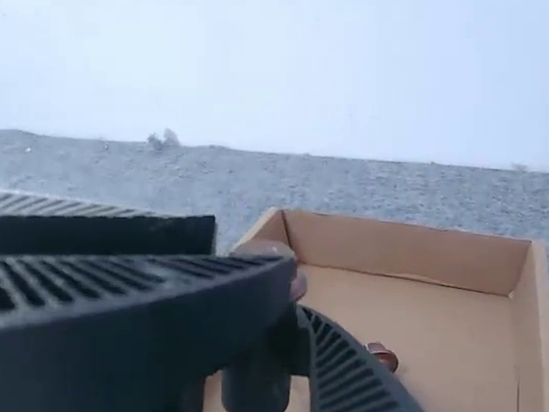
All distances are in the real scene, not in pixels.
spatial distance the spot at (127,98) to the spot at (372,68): 277 mm
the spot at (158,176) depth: 444 mm
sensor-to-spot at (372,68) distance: 386 mm
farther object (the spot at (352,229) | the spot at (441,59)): the spot at (441,59)
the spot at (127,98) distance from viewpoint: 516 mm
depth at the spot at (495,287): 246 mm
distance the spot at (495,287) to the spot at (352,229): 84 mm
